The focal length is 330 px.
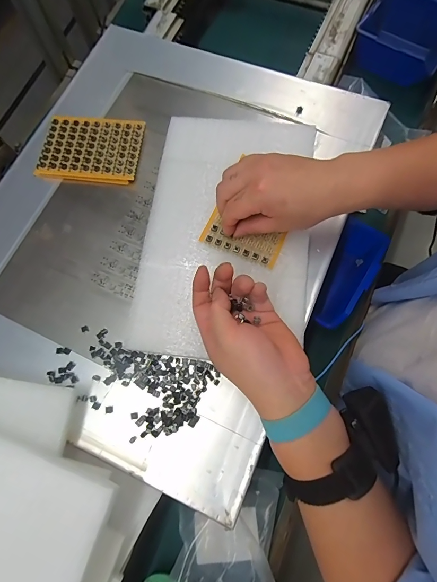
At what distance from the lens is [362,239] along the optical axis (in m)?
0.414

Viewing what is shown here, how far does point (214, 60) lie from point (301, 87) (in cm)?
12.8

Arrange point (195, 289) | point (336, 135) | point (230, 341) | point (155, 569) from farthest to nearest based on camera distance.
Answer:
point (336, 135), point (155, 569), point (195, 289), point (230, 341)

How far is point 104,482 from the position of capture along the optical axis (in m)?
0.282

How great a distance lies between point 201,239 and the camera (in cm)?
37.4

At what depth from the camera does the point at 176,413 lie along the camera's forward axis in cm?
33.4

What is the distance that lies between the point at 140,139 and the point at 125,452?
0.367 metres

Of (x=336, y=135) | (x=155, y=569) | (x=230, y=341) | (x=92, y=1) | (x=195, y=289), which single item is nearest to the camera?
(x=230, y=341)

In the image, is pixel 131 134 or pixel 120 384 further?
pixel 131 134

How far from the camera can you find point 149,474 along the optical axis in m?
0.328

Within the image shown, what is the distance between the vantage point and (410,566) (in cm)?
25.0

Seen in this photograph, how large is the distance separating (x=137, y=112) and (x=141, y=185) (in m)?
0.113

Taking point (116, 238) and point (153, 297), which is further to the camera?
point (116, 238)

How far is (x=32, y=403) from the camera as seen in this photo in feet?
1.043

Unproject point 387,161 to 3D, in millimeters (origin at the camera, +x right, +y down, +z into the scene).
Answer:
(157, -120, 311)

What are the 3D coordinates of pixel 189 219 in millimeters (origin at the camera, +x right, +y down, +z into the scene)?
(-34, -83, 383)

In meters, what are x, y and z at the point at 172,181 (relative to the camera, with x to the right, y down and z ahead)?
(-0.056, -0.132, 0.398)

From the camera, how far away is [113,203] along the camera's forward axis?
0.407 metres

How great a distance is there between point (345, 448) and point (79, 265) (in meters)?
0.330

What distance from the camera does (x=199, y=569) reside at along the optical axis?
0.369m

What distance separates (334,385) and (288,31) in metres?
0.650

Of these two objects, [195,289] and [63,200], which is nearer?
[195,289]

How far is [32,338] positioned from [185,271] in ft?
0.600
